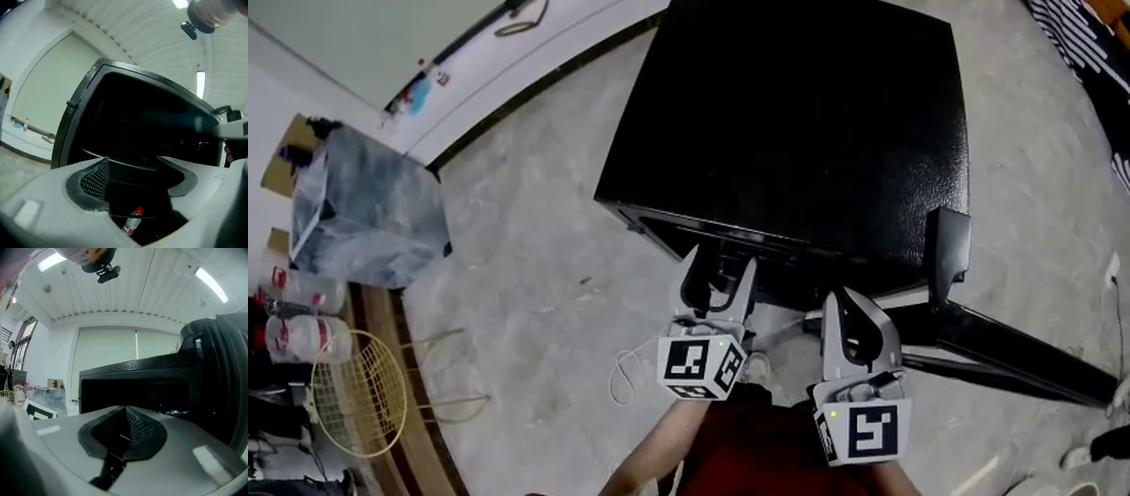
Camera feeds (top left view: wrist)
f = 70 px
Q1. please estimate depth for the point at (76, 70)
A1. About 1155 millimeters.

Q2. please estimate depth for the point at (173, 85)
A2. About 117 millimeters.

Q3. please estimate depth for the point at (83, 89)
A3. About 108 millimeters.

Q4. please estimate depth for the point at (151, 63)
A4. About 1508 millimeters.

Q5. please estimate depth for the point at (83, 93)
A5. About 107 millimeters.

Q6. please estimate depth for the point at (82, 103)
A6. About 104 millimeters.

